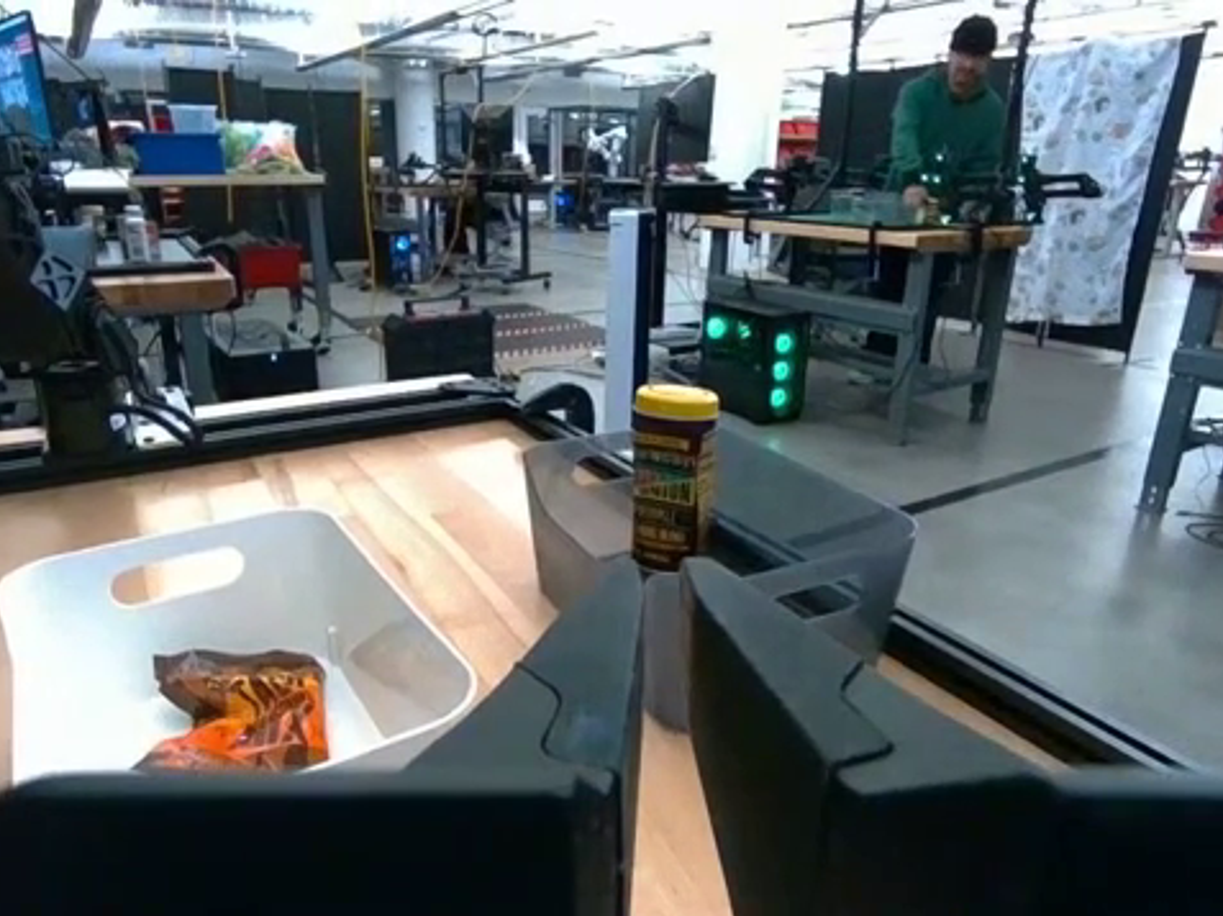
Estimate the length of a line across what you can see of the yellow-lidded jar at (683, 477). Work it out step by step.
Real size ~ 4.8 cm
Edge pixels: (634, 476), (711, 478)
Size in the image = sqrt((711 - 634)**2 + (478 - 476)**2) = 77 px
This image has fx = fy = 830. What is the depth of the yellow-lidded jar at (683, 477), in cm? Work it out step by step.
Depth = focal length * real size / size in the image = 830 * 4.8 / 77 = 51.7 cm
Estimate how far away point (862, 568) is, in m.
0.380
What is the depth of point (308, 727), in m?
0.347
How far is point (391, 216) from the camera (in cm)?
511.5
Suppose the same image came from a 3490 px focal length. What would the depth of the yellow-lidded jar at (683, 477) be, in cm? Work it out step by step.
Depth = focal length * real size / size in the image = 3490 * 4.8 / 77 = 217.6 cm
